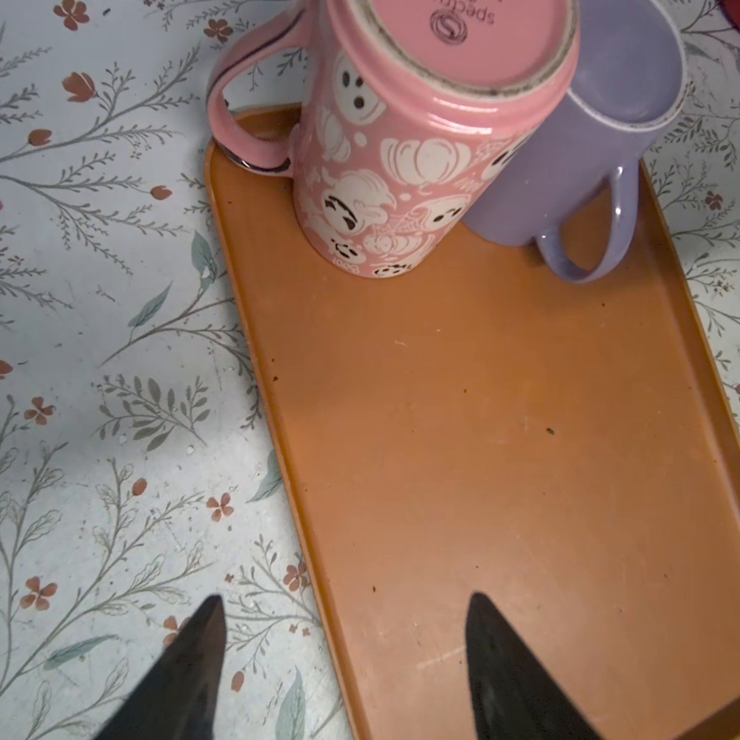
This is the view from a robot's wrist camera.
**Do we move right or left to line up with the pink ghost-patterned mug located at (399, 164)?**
right

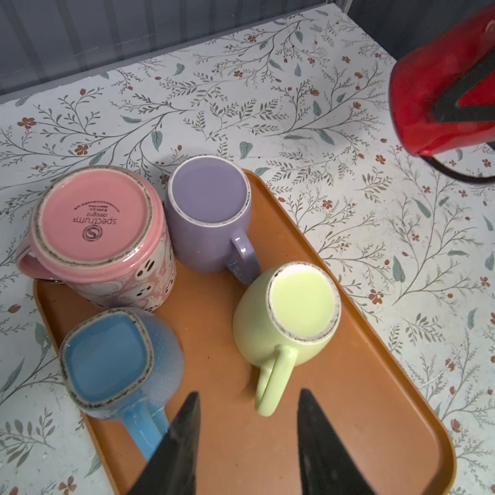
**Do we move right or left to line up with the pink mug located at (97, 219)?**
left

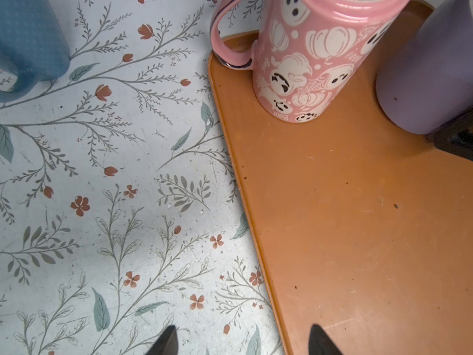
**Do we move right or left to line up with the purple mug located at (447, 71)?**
right

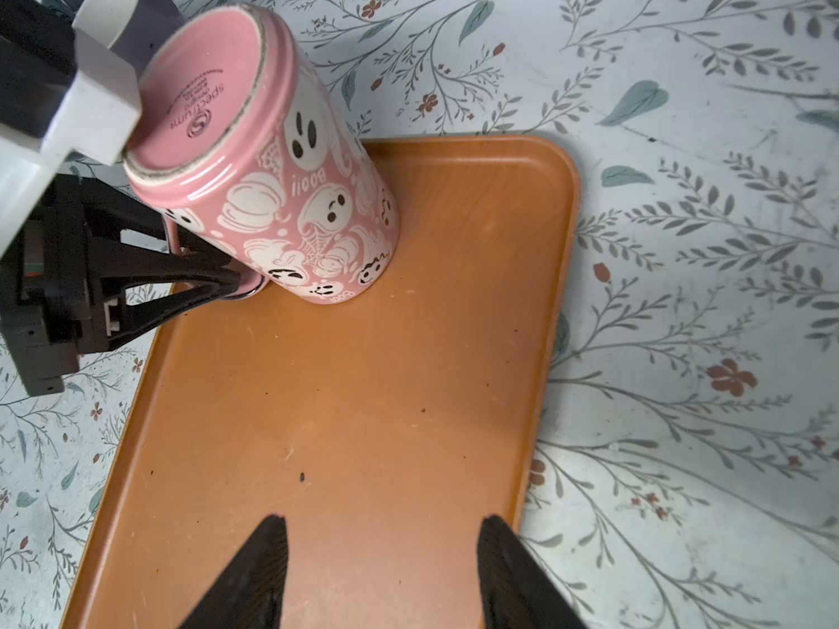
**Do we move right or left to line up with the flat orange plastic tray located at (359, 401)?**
left

